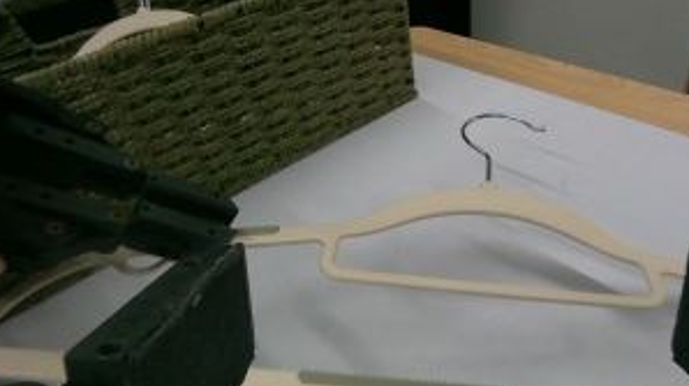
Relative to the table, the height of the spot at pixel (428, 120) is 0cm.
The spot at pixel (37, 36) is 8cm above the table.
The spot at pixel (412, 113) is 0cm above the table.
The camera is 20cm above the table.
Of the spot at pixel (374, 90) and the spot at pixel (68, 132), the spot at pixel (374, 90) is lower.
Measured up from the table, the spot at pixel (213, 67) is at 9cm.
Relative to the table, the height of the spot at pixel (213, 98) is 7cm.
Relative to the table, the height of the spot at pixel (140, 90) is 9cm.
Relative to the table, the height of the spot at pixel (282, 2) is 11cm.
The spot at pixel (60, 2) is 10cm above the table.
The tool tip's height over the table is 12cm.
